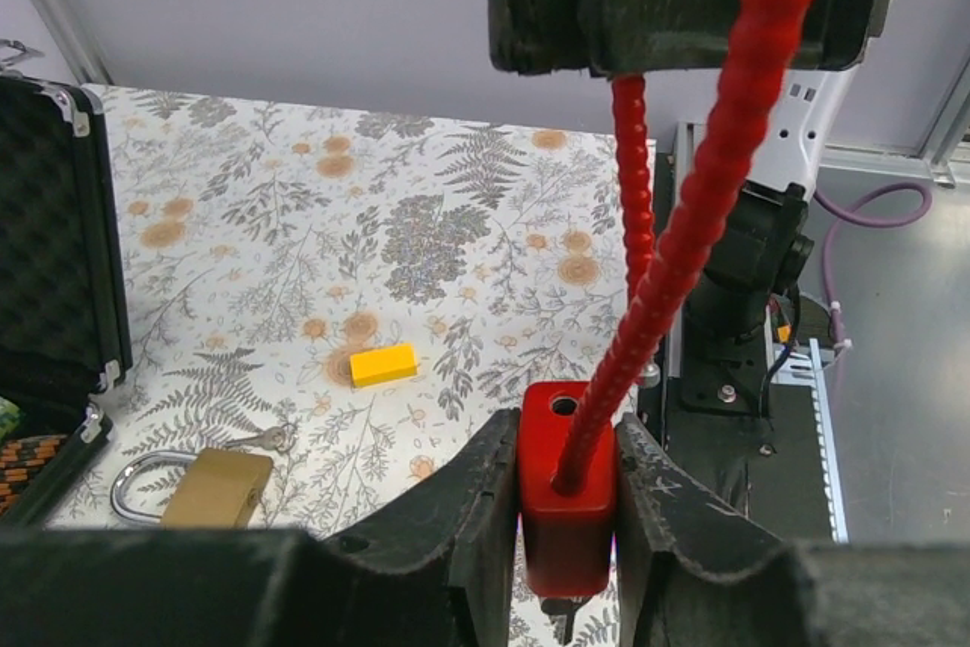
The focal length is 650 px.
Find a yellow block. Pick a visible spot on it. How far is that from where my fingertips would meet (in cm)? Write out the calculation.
Where the fingertips would meet: pixel (564, 426), depth ≈ 14.9 cm
Yellow block: pixel (383, 365), depth ≈ 51.9 cm
Forward = object depth - fingertip depth = 51.9 - 14.9 = 37.0 cm
Right of the fingertips ≈ -15.1 cm
Down from the fingertips ≈ -0.2 cm
Straight-line distance = √(forward² + right² + down²) = √(37.0² + (-15.1)² + (-0.2)²) = 40.0 cm
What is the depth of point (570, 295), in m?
0.591
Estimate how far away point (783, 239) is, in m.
0.445
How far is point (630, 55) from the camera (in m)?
0.082
